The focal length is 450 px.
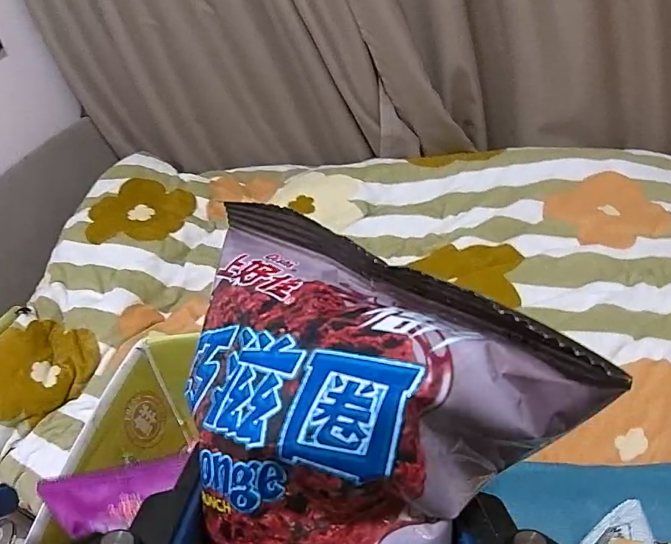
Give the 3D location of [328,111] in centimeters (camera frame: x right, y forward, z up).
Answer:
(-1.8, 126.8, 47.2)

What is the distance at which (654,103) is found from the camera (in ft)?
3.16

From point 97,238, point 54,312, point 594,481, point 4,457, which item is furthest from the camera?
point 97,238

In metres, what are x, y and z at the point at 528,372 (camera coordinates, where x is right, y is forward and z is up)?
(0.038, 0.082, -0.019)

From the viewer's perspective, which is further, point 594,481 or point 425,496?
point 594,481

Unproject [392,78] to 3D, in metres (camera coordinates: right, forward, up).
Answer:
(0.151, 1.118, 0.518)

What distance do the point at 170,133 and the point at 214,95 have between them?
0.20 meters

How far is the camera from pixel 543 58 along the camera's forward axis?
1003mm

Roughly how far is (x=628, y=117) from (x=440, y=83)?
54.1 cm

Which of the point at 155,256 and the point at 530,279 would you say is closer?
the point at 530,279

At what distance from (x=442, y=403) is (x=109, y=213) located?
121.4cm

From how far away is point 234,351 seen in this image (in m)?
0.10

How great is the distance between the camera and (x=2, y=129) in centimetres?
103.8

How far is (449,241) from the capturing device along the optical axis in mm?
848

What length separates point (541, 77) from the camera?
1.03 meters

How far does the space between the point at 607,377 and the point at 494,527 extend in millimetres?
39

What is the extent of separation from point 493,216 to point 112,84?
3.991ft

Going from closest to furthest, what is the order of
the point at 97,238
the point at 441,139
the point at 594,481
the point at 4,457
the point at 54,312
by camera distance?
the point at 594,481, the point at 4,457, the point at 54,312, the point at 97,238, the point at 441,139

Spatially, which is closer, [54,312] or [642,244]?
[642,244]

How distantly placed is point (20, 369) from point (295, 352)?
0.91 meters

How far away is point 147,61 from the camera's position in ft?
3.97

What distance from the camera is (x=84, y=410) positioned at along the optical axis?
702 millimetres

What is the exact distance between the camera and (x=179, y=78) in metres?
1.27
